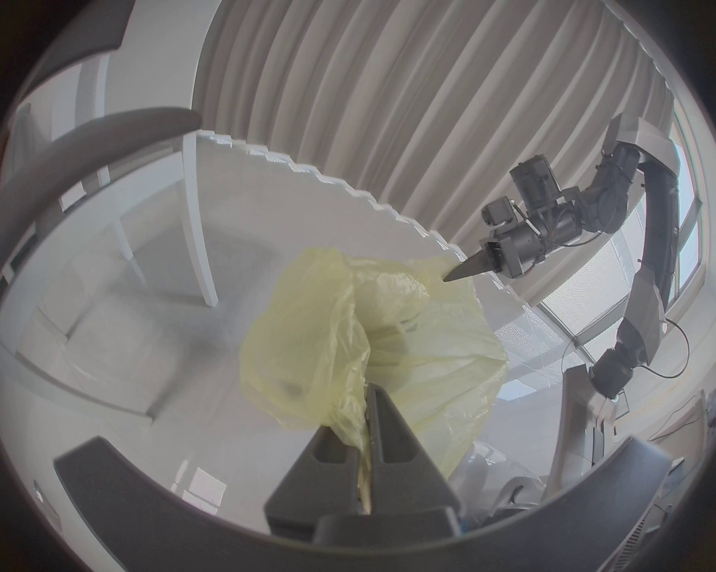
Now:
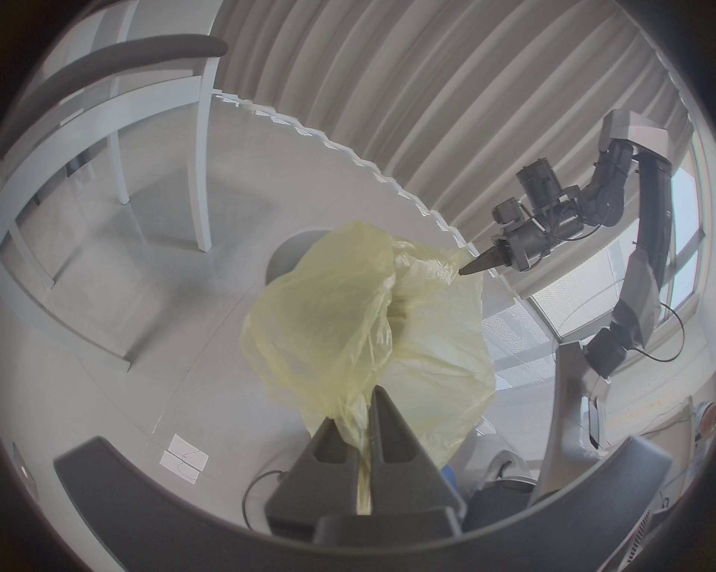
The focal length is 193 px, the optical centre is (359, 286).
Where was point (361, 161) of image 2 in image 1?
[356, 191]
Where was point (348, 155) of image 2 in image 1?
[342, 188]
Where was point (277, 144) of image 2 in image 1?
[272, 185]
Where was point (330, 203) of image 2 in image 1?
[330, 241]
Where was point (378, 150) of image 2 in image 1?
[371, 178]
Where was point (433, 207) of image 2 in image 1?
[431, 228]
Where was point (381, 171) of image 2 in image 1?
[377, 199]
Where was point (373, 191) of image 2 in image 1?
[370, 221]
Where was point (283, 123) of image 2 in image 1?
[276, 161]
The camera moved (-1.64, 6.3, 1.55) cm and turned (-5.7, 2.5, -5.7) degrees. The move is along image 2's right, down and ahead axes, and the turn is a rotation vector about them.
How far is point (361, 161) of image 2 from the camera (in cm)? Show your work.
In image 1: (356, 191)
Lens distortion: too large to triangulate
Depth ≈ 113.8 cm
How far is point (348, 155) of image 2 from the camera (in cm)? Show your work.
In image 1: (342, 188)
Lens distortion: too large to triangulate
Depth ≈ 113.9 cm
